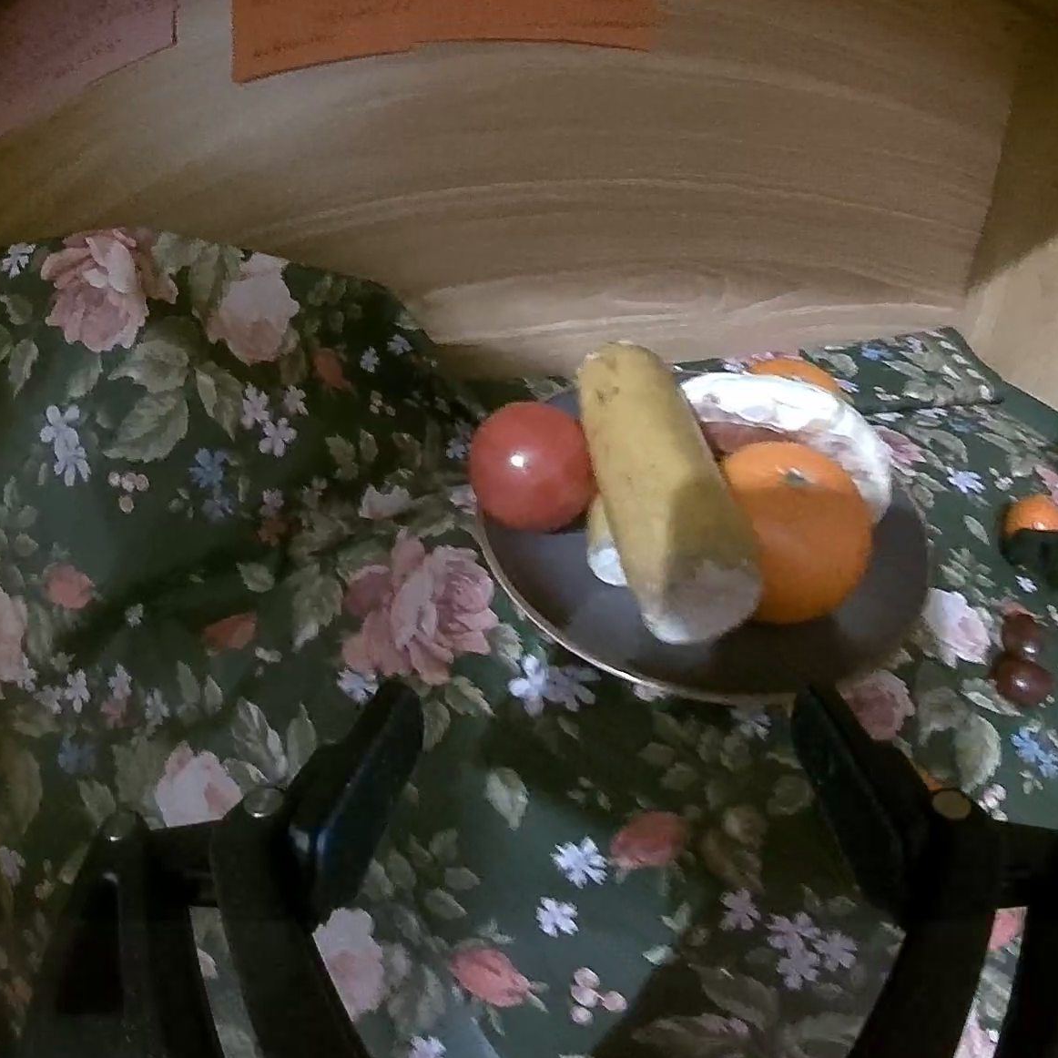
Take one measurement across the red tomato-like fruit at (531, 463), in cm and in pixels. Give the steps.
True span ≈ 4.8 cm
Opposite edges: (531, 402), (531, 530)
Apparent span = 530 − 402 = 128 px
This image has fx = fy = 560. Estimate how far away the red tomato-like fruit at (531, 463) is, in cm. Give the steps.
Distance from the camera = focal length × true span / apparent span = 560 × 4.8 / 128 = 21.0 cm
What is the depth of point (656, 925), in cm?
13.6
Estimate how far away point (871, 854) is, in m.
0.07
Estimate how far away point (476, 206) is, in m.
0.25
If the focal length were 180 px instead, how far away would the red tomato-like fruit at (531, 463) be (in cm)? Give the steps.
Distance from the camera = focal length × true span / apparent span = 180 × 4.8 / 128 = 6.8 cm
